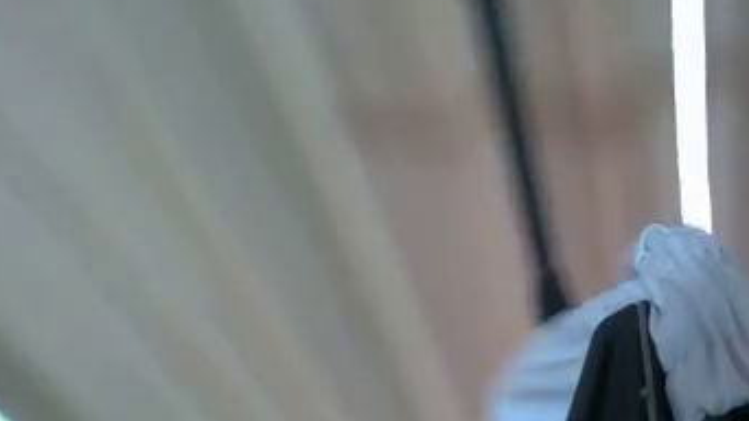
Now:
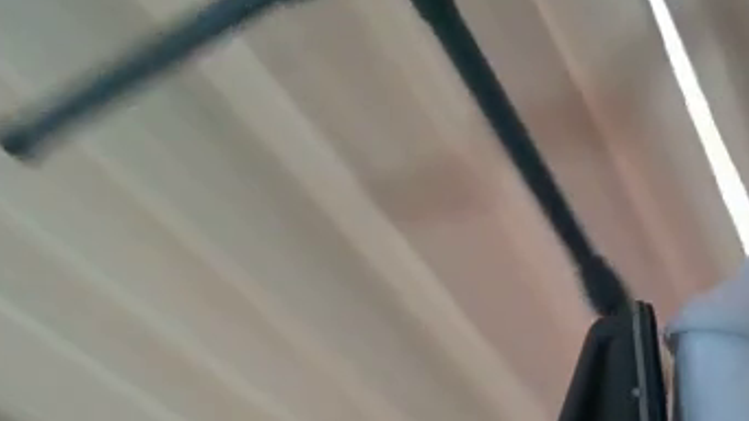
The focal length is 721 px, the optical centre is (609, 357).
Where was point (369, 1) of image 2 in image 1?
out of view
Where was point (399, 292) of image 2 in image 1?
[342, 217]
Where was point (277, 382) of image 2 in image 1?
[183, 264]
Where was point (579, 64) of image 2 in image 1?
[594, 63]
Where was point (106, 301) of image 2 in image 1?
[17, 123]
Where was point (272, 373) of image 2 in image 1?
[181, 254]
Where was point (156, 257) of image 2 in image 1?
[90, 98]
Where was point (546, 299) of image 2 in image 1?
[488, 271]
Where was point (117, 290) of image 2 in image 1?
[33, 116]
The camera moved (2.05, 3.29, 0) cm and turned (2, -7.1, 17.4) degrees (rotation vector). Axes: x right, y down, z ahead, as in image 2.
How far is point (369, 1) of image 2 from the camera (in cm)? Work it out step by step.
Same point in image 1: out of view, so can't triangulate
Estimated depth ≈ 69.0 cm
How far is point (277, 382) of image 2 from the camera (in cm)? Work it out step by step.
Same point in image 1: (183, 264)
Lens distortion: small
Corrected for the turn = (183, 264) rotated by (-2, 7.1, -17.4) degrees = (291, 404)
Parallax in y = 404 − 382 = 22 px
Pixels from centre = 404 − 357 = 47 px
Depth = (focal length × move down − pixels from centre × move ahead) / parallax = (721 × 3.29 − 47 × 0) / 22 = (2372.09 − 0) / 22 = 2372.09 / 22 = 107.8 cm
